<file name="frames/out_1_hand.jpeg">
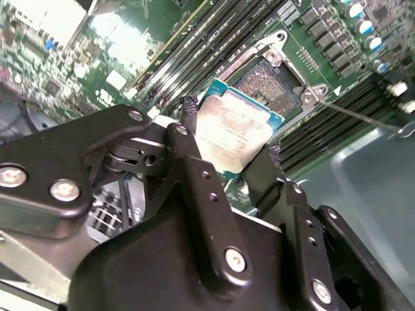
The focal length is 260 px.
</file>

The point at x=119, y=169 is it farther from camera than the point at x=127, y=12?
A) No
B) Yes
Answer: A) No
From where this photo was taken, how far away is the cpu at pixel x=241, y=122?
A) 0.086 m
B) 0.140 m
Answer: B) 0.140 m
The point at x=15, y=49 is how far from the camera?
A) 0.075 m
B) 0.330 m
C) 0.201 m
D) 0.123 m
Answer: C) 0.201 m
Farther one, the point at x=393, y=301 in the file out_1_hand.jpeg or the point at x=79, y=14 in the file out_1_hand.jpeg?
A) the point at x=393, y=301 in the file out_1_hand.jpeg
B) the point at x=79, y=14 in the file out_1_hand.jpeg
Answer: B) the point at x=79, y=14 in the file out_1_hand.jpeg
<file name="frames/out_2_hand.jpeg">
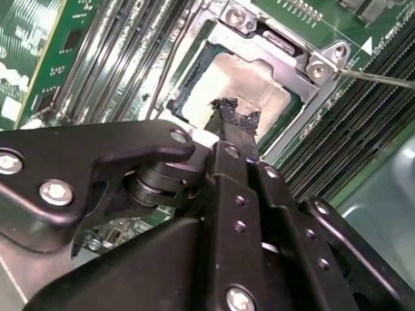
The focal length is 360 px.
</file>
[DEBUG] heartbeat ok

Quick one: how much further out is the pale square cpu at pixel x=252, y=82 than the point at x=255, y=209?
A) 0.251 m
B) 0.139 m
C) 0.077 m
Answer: C) 0.077 m
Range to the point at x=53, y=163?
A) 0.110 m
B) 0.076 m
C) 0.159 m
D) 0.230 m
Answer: B) 0.076 m
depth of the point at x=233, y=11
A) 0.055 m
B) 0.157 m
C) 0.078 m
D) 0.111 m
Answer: B) 0.157 m
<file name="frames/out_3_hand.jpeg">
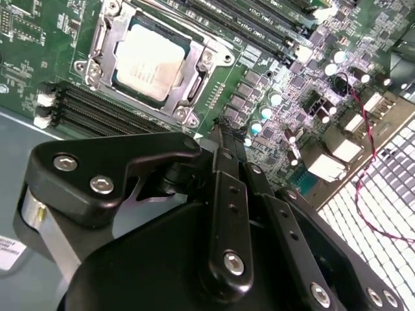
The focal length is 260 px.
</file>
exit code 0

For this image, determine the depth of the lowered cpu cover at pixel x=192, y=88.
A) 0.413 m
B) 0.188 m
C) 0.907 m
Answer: B) 0.188 m
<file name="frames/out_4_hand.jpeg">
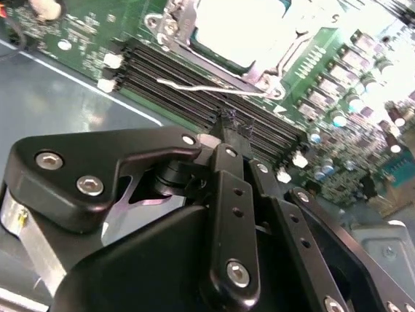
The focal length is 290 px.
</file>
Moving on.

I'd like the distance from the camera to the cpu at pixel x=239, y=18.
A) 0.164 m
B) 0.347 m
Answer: A) 0.164 m
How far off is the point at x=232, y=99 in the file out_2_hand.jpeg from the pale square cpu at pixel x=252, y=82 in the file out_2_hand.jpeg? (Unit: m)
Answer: 0.013 m
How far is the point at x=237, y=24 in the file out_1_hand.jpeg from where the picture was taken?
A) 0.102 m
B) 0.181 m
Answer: B) 0.181 m
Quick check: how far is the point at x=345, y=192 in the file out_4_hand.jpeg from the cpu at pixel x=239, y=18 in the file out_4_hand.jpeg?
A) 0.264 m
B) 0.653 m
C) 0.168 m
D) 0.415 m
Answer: C) 0.168 m
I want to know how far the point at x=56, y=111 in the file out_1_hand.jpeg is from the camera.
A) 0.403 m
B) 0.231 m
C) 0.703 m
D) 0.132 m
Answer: B) 0.231 m
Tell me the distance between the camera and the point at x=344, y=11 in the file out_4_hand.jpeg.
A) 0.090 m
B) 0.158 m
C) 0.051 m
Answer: B) 0.158 m
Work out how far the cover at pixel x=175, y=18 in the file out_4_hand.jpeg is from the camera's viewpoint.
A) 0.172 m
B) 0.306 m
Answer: A) 0.172 m
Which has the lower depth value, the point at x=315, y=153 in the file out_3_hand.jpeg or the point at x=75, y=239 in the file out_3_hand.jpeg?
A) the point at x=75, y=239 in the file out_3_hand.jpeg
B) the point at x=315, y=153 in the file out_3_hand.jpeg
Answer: A) the point at x=75, y=239 in the file out_3_hand.jpeg
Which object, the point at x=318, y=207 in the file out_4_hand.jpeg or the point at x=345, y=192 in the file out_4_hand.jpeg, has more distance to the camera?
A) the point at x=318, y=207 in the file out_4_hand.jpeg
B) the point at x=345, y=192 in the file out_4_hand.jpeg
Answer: B) the point at x=345, y=192 in the file out_4_hand.jpeg
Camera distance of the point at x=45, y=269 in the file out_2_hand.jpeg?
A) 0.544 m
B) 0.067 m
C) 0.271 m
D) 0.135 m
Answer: B) 0.067 m
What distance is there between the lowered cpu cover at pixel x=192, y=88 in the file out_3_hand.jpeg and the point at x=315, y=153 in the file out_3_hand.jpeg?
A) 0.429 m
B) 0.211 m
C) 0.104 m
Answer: C) 0.104 m
